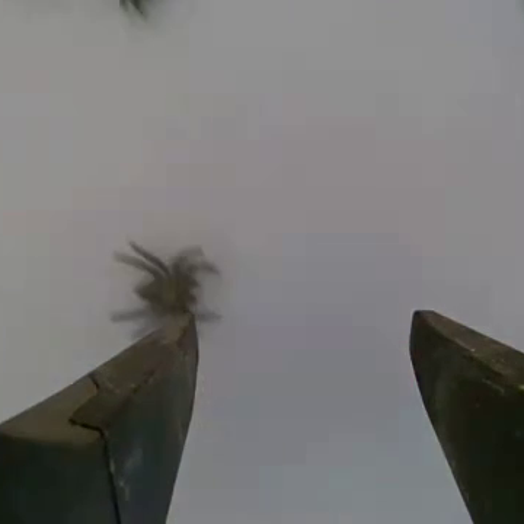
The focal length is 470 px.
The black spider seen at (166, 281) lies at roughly 15.5 centimeters from the camera.
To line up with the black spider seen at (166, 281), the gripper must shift left.
